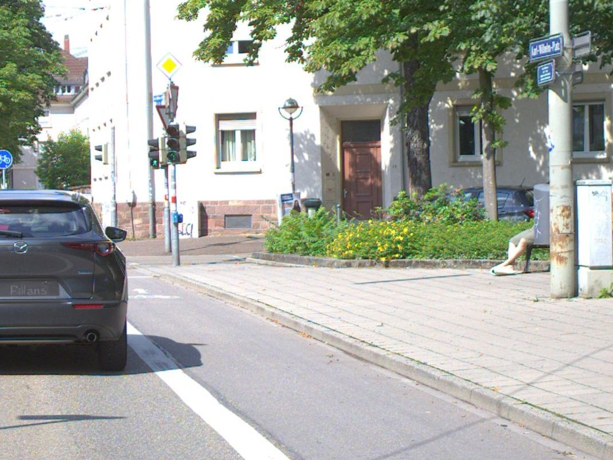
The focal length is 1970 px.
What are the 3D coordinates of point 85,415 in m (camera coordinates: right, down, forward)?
(-1.50, 1.26, 13.36)

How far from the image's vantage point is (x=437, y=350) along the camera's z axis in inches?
695

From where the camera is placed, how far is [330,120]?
178 feet

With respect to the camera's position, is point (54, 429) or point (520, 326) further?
point (520, 326)

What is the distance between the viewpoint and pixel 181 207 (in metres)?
50.6

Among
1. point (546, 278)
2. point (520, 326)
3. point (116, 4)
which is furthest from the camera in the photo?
point (116, 4)

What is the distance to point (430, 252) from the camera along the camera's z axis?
31647 millimetres

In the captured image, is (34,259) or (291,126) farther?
(291,126)

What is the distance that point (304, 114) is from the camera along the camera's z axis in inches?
2148

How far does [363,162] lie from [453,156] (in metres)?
2.94

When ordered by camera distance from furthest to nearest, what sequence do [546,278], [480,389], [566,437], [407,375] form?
1. [546,278]
2. [407,375]
3. [480,389]
4. [566,437]

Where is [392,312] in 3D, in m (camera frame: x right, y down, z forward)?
(0.98, 0.93, 22.46)

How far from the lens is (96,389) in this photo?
49.6ft

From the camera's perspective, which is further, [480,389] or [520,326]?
[520,326]

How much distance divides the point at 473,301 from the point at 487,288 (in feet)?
7.44

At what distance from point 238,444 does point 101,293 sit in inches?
160

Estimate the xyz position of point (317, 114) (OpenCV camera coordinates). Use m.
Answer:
(0.29, -3.17, 54.46)

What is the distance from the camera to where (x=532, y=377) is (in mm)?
14996

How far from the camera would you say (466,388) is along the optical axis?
14588 mm

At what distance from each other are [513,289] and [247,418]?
12.4 metres

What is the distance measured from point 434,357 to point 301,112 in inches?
1491

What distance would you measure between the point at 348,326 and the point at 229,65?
34.7 metres

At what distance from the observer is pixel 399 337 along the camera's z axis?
19260 millimetres
